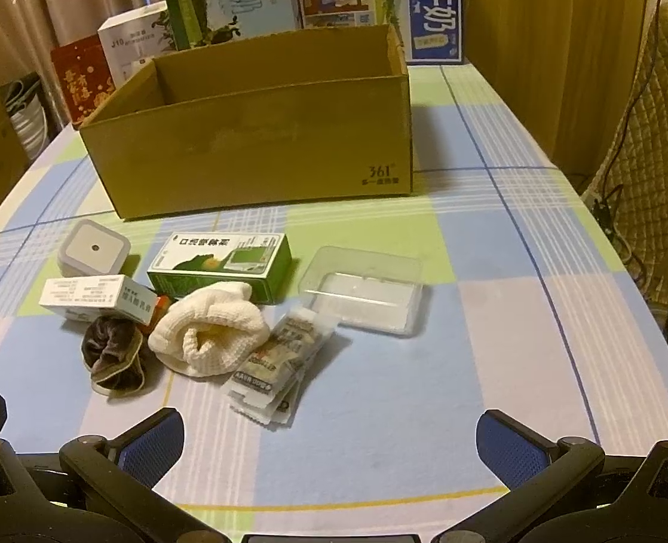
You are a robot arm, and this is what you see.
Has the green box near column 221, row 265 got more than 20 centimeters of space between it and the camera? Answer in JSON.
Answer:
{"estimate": true}
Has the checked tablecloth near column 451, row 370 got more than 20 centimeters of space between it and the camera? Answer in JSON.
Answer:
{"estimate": true}
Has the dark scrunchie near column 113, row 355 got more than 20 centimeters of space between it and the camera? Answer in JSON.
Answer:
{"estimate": true}
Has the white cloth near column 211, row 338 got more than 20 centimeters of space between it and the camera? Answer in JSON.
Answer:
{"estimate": true}
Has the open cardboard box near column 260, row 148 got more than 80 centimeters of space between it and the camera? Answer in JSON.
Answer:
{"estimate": false}
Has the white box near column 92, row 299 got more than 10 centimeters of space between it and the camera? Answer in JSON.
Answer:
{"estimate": true}
